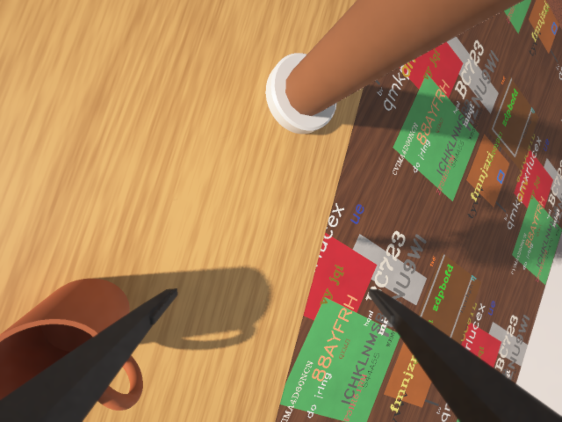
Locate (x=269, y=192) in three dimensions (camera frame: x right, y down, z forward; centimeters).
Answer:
(-1.4, -2.2, 31.2)

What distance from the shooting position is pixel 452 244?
45.5 cm

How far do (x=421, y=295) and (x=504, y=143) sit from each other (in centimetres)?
35.4

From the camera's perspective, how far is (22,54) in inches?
8.59

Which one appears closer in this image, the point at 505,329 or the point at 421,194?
the point at 421,194

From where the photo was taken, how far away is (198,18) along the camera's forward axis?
274 mm

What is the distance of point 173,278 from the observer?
0.271 metres

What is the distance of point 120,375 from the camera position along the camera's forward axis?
0.255 metres

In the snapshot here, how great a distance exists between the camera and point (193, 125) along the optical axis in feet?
0.902

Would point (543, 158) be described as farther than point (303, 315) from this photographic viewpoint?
Yes

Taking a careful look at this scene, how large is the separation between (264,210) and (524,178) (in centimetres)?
58.5

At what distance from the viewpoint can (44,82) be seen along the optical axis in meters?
0.224

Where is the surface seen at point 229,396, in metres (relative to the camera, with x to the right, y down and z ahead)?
(-0.060, 0.215, 0.300)

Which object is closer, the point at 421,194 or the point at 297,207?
the point at 297,207

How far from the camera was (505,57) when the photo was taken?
502 millimetres

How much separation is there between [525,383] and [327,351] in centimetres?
51.8

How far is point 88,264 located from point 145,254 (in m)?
0.048
